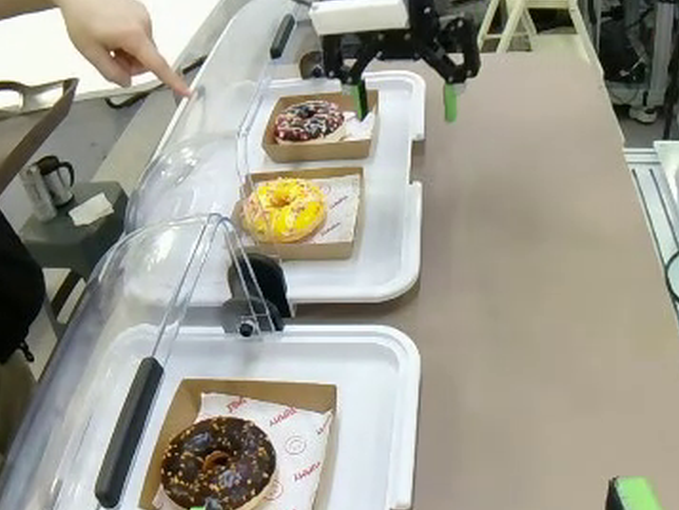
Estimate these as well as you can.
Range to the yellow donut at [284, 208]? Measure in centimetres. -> 75.3 cm
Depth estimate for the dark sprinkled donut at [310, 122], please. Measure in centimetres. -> 87.9 cm
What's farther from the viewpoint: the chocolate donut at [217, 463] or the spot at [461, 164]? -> The spot at [461, 164]
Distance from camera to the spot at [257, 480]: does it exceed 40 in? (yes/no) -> No
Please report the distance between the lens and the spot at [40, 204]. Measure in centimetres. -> 173.0 cm
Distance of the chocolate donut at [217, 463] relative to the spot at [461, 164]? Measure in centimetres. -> 48.3 cm
